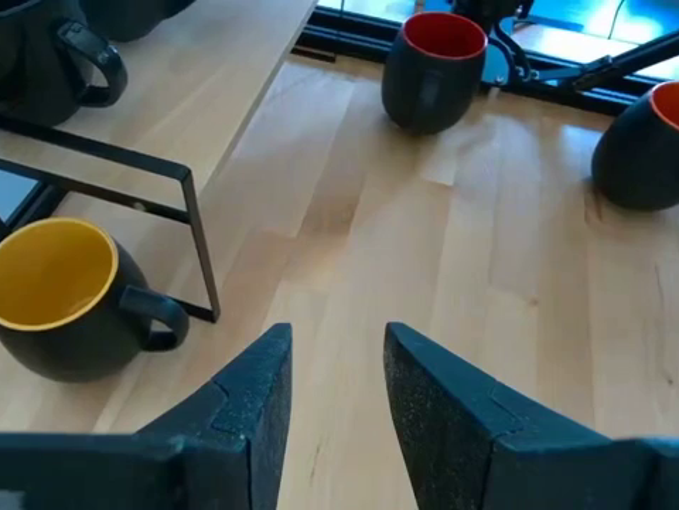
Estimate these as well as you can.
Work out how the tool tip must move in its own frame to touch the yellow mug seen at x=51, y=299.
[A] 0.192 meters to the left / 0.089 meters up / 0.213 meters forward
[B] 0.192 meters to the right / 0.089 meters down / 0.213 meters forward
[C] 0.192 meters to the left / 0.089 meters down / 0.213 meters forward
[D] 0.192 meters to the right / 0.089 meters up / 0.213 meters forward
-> C
